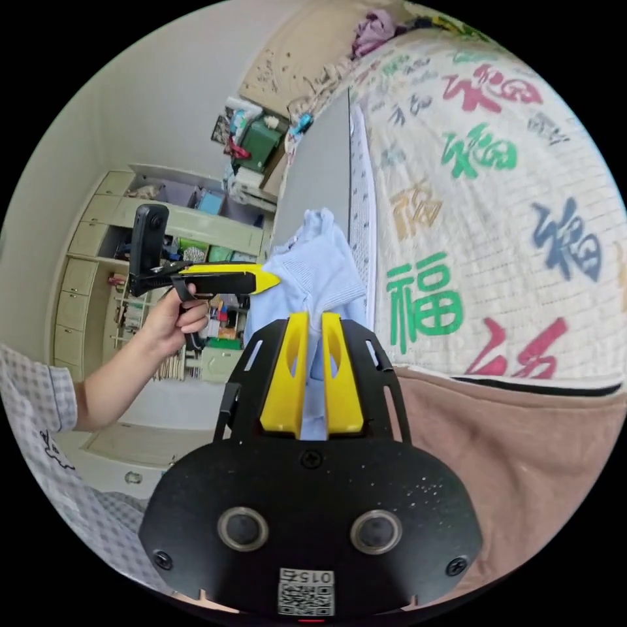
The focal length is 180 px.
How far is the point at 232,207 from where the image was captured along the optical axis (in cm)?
213.9

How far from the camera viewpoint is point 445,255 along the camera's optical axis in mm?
157

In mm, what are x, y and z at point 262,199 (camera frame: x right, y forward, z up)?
(-526, 1575, 1194)

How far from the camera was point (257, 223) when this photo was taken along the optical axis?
2.328 metres

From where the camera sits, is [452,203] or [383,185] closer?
[452,203]

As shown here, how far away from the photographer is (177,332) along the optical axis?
208mm

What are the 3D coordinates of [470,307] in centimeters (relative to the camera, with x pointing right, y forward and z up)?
(14.1, 13.2, 1.1)

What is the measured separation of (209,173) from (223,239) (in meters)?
0.847

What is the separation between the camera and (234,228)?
6.663 ft

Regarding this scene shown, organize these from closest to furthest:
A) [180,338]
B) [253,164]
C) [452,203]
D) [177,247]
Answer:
[452,203] → [180,338] → [253,164] → [177,247]

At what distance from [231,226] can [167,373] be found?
1.938 m

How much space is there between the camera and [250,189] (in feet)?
4.680

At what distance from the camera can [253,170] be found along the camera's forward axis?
136.7cm

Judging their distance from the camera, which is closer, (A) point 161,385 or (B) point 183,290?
(B) point 183,290

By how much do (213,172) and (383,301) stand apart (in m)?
2.474

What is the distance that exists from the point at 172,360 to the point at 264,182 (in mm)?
2073

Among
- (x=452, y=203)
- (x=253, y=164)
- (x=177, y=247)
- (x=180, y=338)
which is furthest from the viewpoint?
(x=177, y=247)

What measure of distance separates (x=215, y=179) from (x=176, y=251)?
972 millimetres

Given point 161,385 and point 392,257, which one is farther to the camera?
point 161,385

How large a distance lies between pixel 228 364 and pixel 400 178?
2255mm

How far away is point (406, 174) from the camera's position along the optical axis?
0.660 ft

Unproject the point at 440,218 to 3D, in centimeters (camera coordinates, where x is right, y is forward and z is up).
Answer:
(14.2, 16.2, 11.4)

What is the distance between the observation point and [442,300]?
0.159m
